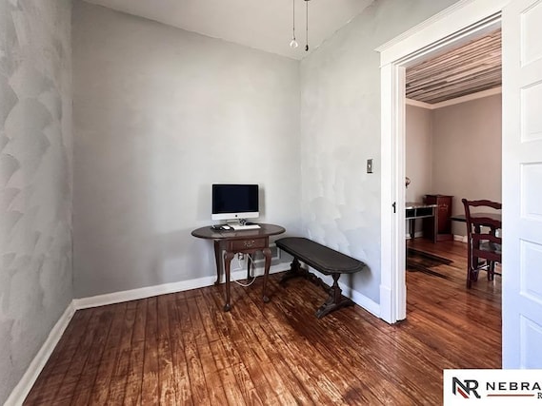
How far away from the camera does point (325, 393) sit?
1.38 meters

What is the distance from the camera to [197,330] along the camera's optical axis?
203 centimetres

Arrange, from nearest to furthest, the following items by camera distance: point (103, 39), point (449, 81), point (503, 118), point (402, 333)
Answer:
point (503, 118)
point (402, 333)
point (103, 39)
point (449, 81)

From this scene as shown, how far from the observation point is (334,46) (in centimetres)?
261

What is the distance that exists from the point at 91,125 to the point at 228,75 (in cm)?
147

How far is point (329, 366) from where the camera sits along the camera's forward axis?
1588 mm

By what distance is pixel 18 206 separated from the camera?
1434mm

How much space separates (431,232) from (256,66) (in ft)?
14.4

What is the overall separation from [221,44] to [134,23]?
0.84 m

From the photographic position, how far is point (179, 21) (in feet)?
8.34

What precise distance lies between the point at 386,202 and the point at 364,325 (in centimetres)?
103

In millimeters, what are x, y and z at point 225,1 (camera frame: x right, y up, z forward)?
(-393, 1767, 2222)

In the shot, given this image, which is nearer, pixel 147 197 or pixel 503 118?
pixel 503 118

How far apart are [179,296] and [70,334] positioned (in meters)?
0.88

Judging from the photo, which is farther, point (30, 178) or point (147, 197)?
point (147, 197)

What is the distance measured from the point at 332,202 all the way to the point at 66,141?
98.7 inches

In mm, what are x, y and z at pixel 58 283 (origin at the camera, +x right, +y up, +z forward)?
(-1631, -624, 2004)

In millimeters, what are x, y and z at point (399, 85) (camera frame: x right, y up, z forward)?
(1040, 950, 1994)

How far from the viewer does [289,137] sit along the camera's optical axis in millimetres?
3253

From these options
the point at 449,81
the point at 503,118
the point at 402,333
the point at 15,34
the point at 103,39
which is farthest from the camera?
the point at 449,81

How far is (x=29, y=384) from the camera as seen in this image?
1.47 metres

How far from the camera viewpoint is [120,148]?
2.47m

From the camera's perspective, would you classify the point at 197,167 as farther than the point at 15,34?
Yes
